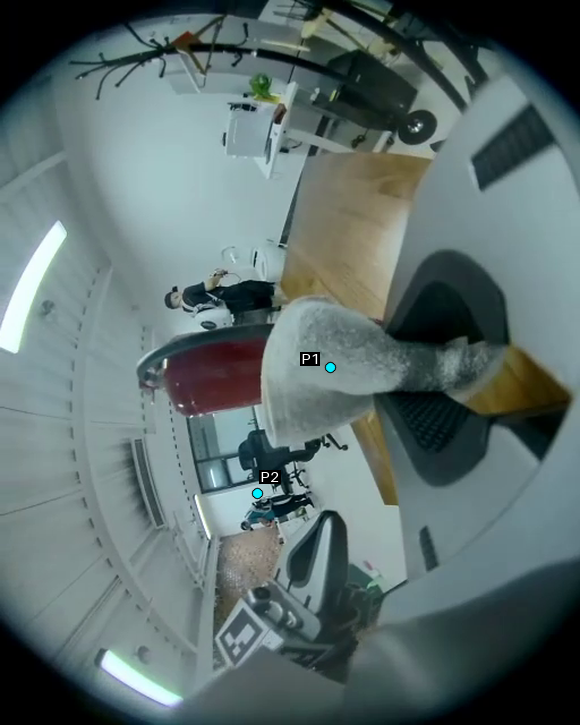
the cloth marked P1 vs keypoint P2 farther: keypoint P2
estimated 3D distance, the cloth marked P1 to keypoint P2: 5.2 meters
